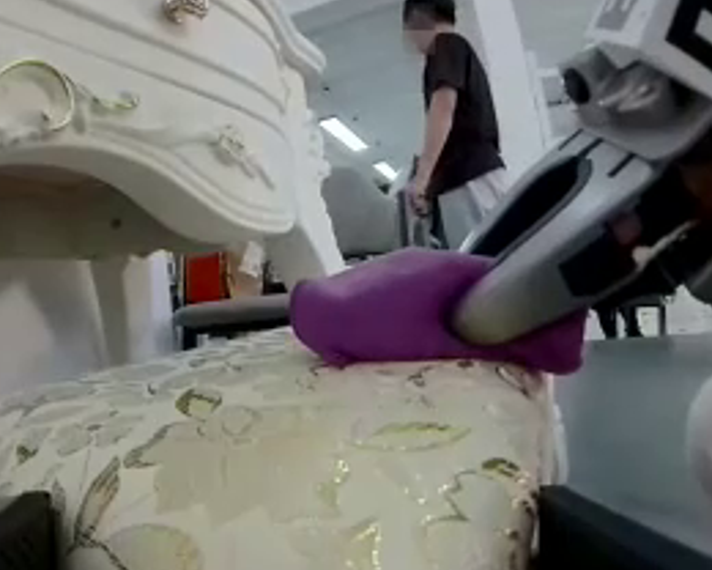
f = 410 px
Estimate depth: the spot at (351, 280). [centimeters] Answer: 18.9
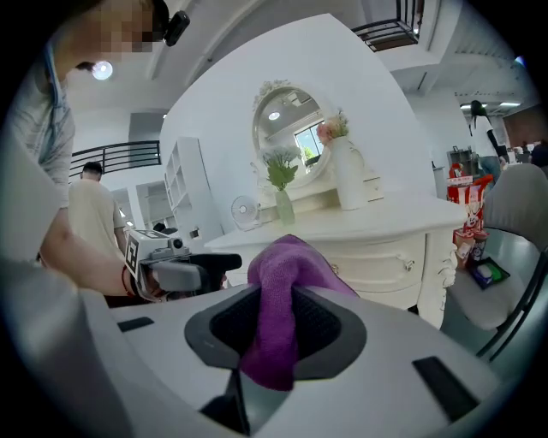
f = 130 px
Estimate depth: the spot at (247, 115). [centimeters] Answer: 77.0
